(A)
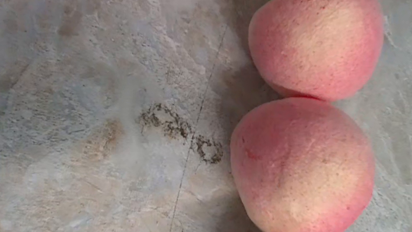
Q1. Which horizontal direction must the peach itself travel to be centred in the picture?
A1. Left.

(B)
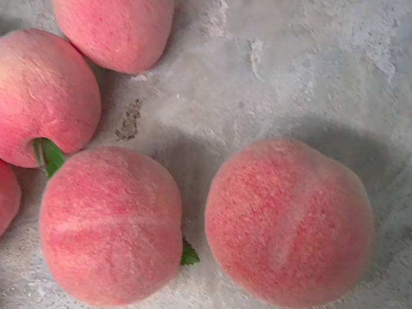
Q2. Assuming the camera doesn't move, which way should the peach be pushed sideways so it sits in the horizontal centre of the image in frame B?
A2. Left.

